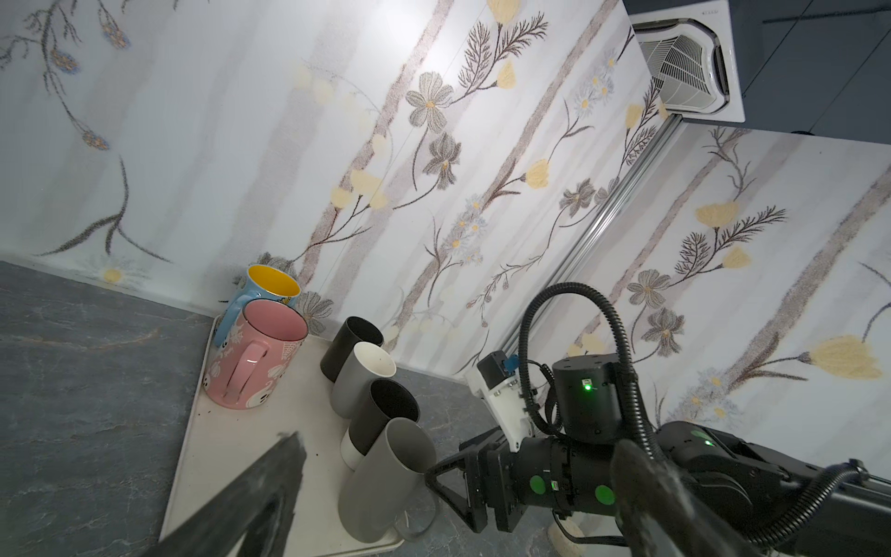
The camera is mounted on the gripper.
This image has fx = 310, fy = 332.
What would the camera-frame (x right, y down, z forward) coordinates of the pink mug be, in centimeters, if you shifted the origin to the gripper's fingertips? (-28.2, 8.5, 30.0)
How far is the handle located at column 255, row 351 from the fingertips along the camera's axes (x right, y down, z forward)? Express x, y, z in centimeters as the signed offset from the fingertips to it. (-24.6, 3.6, 28.7)
